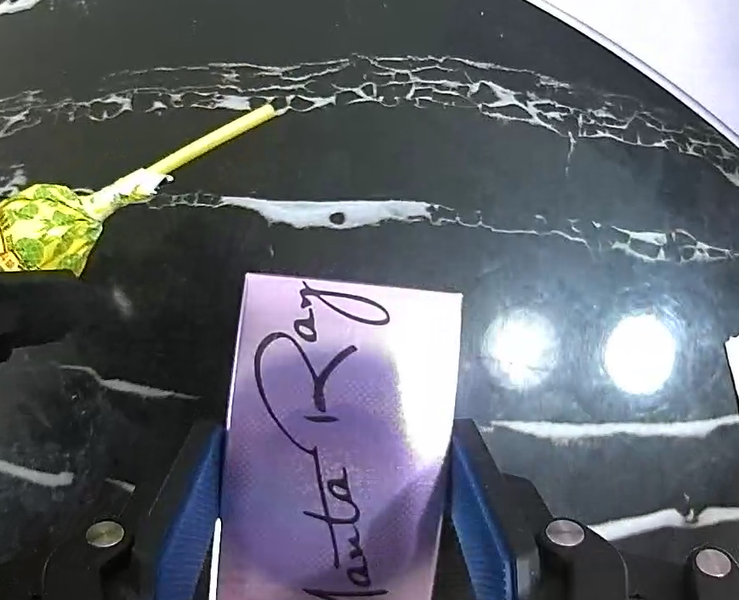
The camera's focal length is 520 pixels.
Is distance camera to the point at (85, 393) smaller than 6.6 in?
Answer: Yep.
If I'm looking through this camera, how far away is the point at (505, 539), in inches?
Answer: Roughly 3.0 in.
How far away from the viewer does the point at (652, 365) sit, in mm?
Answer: Roughly 133 mm.
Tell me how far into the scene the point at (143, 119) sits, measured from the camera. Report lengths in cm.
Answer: Roughly 14.8 cm.
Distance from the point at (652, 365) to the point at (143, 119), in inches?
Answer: Roughly 6.7 in.
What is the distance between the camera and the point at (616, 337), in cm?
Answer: Roughly 13.5 cm.
